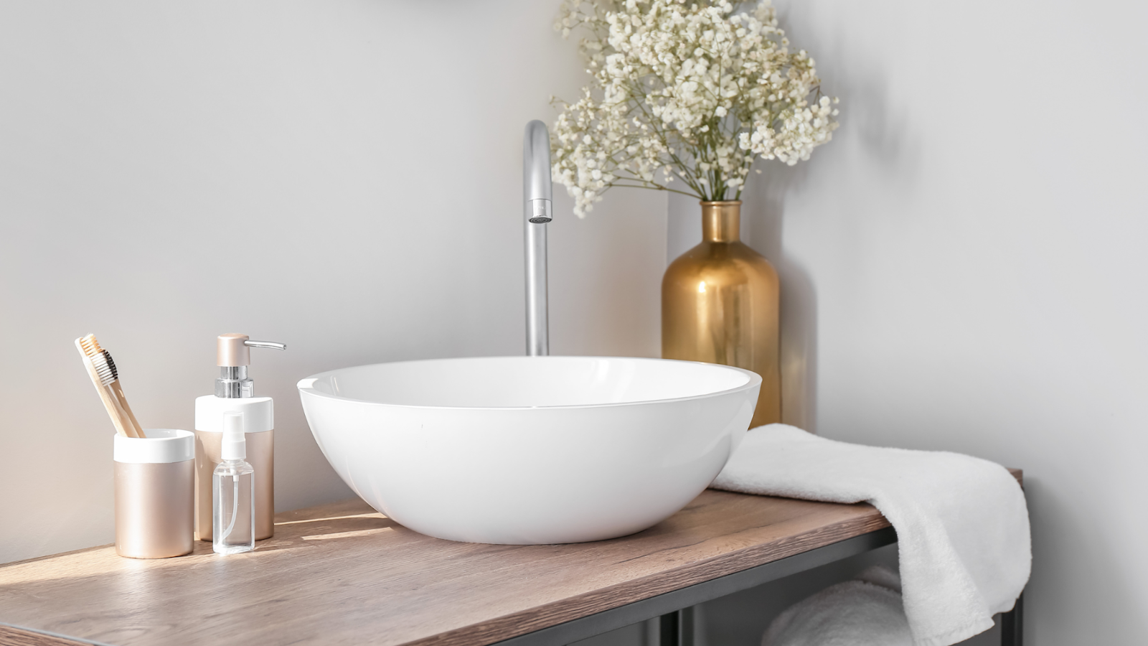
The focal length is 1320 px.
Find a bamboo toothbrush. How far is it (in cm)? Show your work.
Pixel: (109, 385)
Edges: (85, 337), (135, 437)
Size in pixels = sqrt((135 - 85)^2 + (437 - 337)^2) = 112 px
Actual size ≈ 9.0 cm
Depth = focal length * actual size / size in pixels = 1320 * 9.0 / 112 = 106.1 cm
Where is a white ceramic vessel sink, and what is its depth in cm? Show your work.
Pixel: (529, 443)
Edges: (319, 443), (743, 436)
Size in pixels = sqrt((743 - 319)^2 + (443 - 436)^2) = 424 px
Actual size ≈ 33.6 cm
Depth = focal length * actual size / size in pixels = 1320 * 33.6 / 424 = 104.6 cm
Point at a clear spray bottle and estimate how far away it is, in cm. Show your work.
Pixel: (233, 492)
Edges: (232, 553), (233, 410)
Size in pixels = sqrt((233 - 232)^2 + (553 - 410)^2) = 143 px
Actual size ≈ 11.7 cm
Depth = focal length * actual size / size in pixels = 1320 * 11.7 / 143 = 108.0 cm
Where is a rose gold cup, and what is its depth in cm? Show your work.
Pixel: (155, 493)
Edges: (152, 558), (158, 429)
Size in pixels = sqrt((158 - 152)^2 + (558 - 429)^2) = 129 px
Actual size ≈ 10.4 cm
Depth = focal length * actual size / size in pixels = 1320 * 10.4 / 129 = 106.4 cm
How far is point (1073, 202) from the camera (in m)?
1.368
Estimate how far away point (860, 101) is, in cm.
155.8
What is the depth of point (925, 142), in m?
1.492
